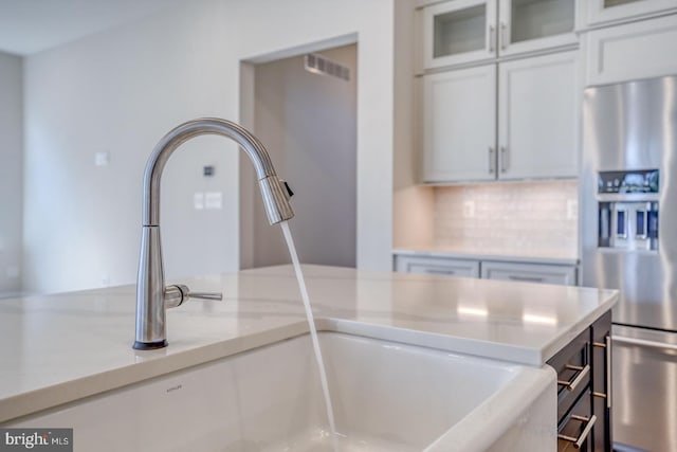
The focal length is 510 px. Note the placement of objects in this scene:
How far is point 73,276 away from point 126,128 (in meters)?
1.81

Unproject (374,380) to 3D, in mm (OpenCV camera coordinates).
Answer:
(74, 311, 1023)

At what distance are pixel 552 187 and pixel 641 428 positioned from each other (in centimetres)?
150

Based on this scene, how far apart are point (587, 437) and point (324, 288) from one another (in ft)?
2.49

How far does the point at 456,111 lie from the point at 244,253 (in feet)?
6.38

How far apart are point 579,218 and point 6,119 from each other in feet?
20.9

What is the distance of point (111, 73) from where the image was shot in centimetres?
508

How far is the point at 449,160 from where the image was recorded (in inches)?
133

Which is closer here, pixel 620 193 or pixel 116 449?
pixel 116 449

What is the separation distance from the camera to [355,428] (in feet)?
3.41

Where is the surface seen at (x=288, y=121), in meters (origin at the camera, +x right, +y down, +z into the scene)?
(-0.45, -0.93, 4.53)

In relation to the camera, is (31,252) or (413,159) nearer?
(413,159)

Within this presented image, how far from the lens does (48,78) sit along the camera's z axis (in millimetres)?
5863

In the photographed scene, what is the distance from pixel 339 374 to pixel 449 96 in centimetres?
266

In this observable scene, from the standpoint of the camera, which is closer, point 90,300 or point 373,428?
point 373,428

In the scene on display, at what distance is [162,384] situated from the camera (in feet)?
2.63

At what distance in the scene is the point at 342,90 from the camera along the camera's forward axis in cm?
522

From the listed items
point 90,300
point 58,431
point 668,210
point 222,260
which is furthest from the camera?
point 222,260

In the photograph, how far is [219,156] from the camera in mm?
4137

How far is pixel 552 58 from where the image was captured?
296cm

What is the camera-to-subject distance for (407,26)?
341 cm

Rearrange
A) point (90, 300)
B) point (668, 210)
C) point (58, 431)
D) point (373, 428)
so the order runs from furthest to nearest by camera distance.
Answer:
1. point (668, 210)
2. point (90, 300)
3. point (373, 428)
4. point (58, 431)

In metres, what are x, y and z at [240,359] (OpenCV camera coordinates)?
(-0.18, 0.25, 0.94)
